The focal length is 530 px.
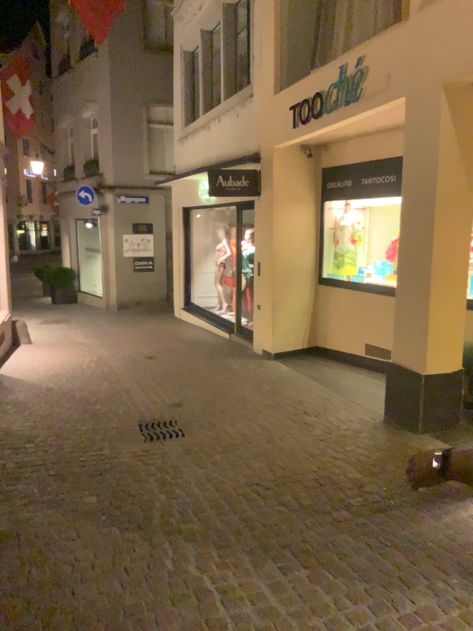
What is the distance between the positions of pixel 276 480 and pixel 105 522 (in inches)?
44.9

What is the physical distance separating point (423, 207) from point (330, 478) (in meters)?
2.17

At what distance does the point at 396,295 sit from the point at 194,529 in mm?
2602

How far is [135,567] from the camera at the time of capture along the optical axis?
8.47 ft

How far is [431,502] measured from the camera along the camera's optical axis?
10.4 ft

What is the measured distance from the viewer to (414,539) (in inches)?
109

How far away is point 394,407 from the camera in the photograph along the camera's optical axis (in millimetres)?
4523

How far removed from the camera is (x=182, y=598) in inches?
92.7

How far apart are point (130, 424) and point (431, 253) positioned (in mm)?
2918

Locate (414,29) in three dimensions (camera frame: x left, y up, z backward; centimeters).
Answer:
(-139, 217, -412)

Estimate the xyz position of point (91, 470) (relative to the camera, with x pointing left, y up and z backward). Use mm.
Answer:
(1015, -1140, -3719)

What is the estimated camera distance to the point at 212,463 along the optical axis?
3850 millimetres

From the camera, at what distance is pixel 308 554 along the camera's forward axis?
269 centimetres

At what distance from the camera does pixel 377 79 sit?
452cm

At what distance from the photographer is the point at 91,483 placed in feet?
11.5

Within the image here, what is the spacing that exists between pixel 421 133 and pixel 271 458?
8.97 feet

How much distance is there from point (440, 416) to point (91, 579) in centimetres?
301

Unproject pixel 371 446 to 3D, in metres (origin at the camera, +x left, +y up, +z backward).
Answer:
(-1.05, -1.06, -4.07)
